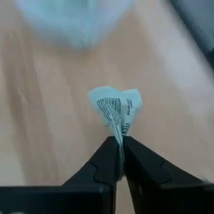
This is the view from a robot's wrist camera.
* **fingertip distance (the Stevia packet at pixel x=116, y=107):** 2.0 centimeters.
